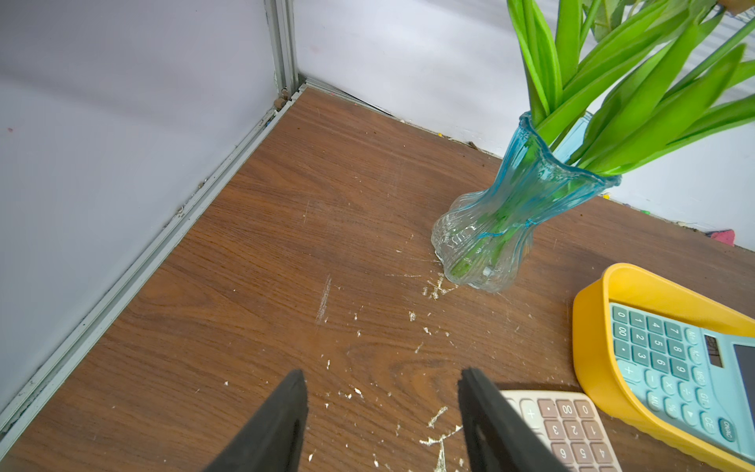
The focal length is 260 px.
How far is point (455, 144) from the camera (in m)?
0.475
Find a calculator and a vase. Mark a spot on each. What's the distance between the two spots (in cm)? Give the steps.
Calculator: at (562, 418), depth: about 26.8 cm
Vase: at (483, 231), depth: about 27.8 cm
Gap in the image plane: about 19.3 cm
Depth gap = 27.8 - 26.8 = 1.0 cm
Total distance = sqrt(gap in the image plane^2 + depth gap^2) = sqrt(19.3^2 + 1.0^2) = 19.3 cm
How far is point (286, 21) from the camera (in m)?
0.418
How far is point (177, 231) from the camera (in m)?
0.315
